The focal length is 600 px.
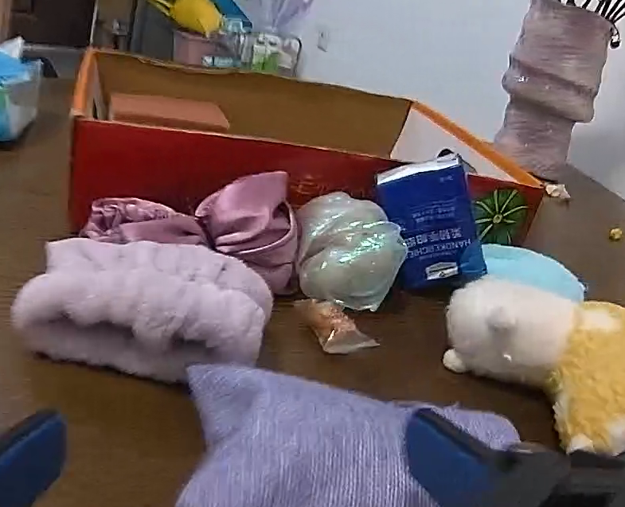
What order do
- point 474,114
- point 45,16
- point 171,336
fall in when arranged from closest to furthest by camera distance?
point 171,336 < point 474,114 < point 45,16

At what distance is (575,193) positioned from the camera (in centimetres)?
76.8

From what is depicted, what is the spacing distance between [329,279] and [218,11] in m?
2.503

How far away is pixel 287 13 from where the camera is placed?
2330mm

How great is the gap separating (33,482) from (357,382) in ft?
0.606

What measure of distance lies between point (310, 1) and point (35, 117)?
1845 millimetres

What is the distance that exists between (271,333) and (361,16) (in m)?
1.664

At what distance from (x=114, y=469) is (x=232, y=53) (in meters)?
2.170

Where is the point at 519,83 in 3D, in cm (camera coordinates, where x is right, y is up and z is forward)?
(28.1, 22.5, 74.2)

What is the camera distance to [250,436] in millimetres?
175

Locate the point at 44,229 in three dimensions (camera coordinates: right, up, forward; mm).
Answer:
(-156, 15, 323)

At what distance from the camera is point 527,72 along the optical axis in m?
0.732

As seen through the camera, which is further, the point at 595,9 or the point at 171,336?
the point at 595,9

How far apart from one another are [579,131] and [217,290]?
90.9cm

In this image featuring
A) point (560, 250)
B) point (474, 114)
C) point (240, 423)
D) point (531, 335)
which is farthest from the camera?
point (474, 114)

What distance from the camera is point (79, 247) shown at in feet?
0.800

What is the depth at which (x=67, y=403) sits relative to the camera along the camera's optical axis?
0.212 m

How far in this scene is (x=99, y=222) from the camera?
0.905 ft

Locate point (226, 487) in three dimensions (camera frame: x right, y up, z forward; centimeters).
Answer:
(-2.3, -6.7, 15.9)

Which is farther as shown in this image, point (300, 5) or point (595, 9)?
point (300, 5)

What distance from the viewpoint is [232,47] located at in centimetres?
217.3

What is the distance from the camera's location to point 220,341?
0.225 metres
